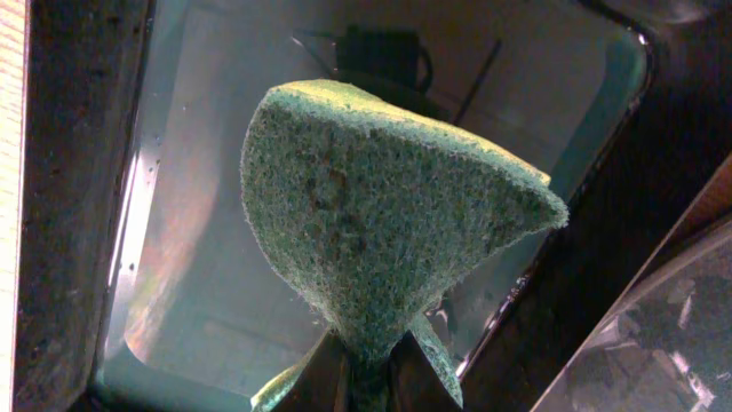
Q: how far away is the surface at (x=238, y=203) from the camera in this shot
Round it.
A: Estimated at 0.15 meters.
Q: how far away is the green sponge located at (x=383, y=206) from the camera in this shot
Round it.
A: Estimated at 0.07 meters.
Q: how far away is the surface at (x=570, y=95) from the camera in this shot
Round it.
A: Estimated at 0.14 meters.
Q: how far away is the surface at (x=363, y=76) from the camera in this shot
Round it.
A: Estimated at 0.13 meters.
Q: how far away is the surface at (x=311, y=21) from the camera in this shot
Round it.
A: Estimated at 0.13 meters.
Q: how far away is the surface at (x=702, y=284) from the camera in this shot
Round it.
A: Estimated at 0.16 meters.
